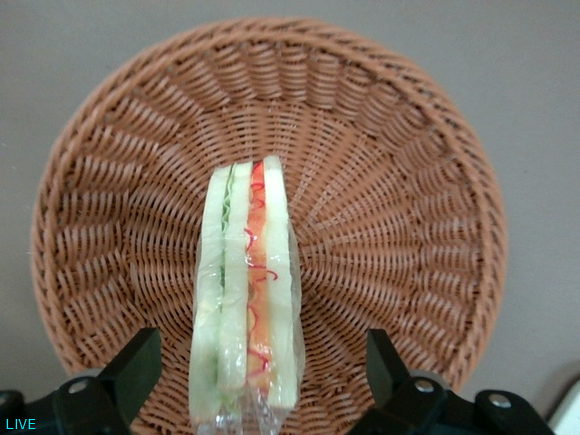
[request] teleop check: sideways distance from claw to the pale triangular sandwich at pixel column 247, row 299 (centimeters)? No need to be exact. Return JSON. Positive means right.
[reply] {"right_cm": -1}
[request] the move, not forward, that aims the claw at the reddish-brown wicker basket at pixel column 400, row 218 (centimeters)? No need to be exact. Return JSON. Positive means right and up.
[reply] {"right_cm": 9, "up_cm": 4}
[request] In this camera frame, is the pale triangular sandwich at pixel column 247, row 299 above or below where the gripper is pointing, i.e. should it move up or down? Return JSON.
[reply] {"answer": "up"}
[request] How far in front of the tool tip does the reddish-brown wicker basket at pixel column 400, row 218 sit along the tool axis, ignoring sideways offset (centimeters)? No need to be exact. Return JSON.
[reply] {"answer_cm": 10}
